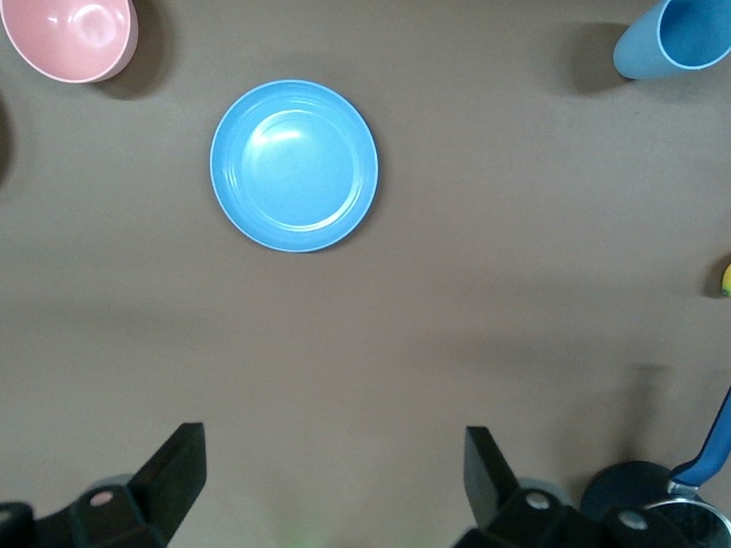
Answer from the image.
How far does the camera sit from the sky blue plate located at [294, 166], in mm?

537 millimeters

How far does the camera sit from the spot at pixel [121, 298], in mm?

586 millimeters

How far does the camera sit from the spot at pixel [59, 335], in mm?

600 millimeters

